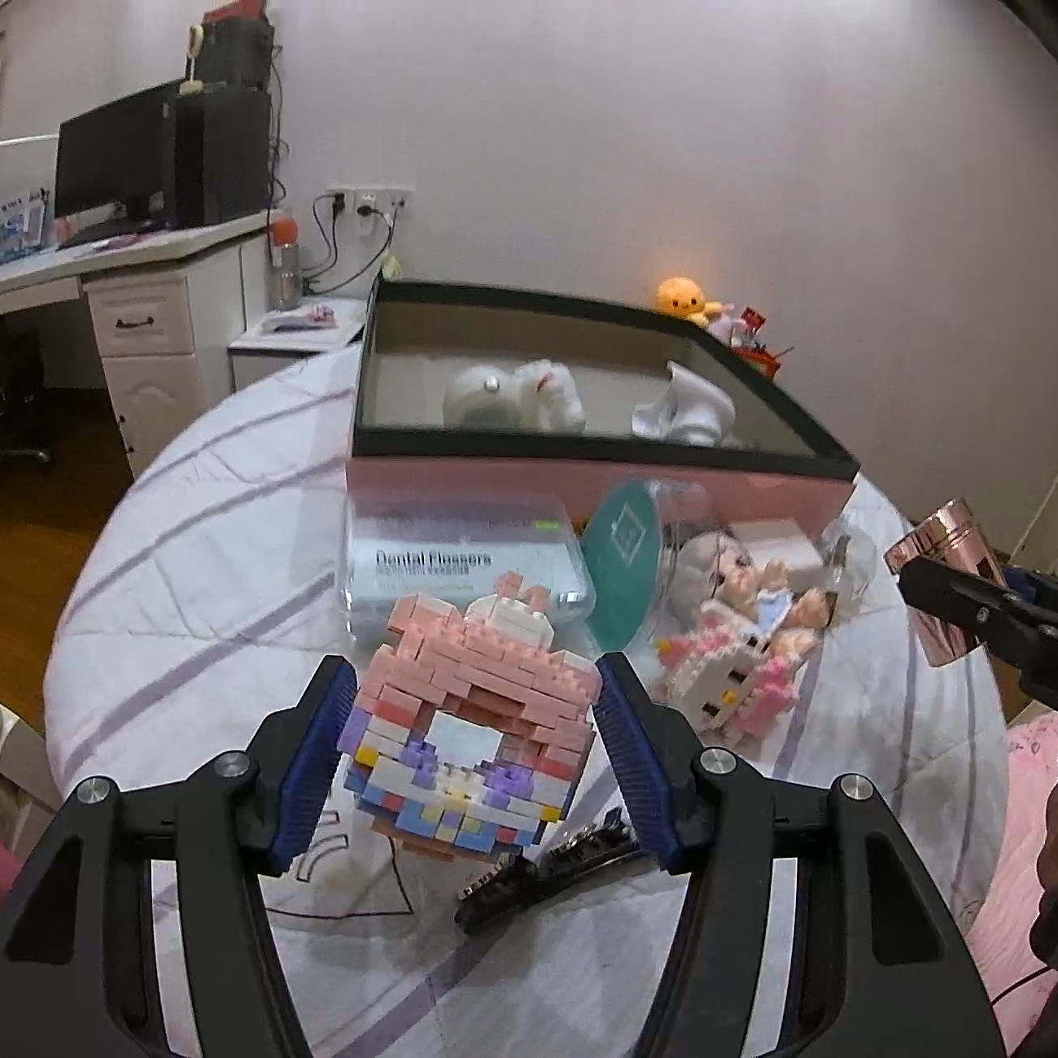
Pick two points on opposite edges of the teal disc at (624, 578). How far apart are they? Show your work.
Actual size ≈ 5.6 cm
Edge pixels: (617, 487), (630, 640)
Size in the image = √((630 - 617)² + (640 - 487)²) = 154 px
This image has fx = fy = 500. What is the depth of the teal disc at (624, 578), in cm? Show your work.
Depth = focal length · actual size / size in the image = 500 · 5.6 / 154 = 18.2 cm
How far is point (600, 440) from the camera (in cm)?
20.1
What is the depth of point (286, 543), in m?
0.207
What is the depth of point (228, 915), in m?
0.043
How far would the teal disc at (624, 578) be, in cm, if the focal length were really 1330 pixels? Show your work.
Depth = focal length · actual size / size in the image = 1330 · 5.6 / 154 = 48.4 cm
